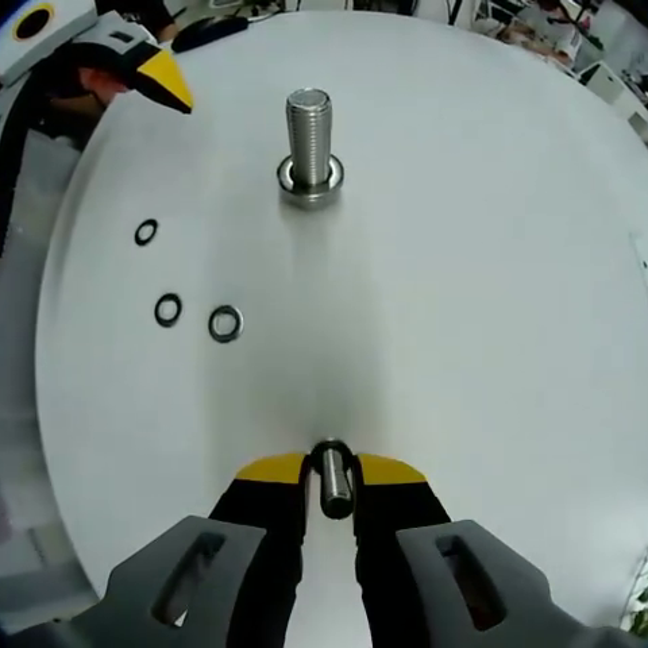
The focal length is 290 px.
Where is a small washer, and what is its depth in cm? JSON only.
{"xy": [226, 320], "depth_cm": 14.2}
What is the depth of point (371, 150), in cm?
16.2
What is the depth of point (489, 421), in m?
0.130
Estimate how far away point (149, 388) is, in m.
0.136
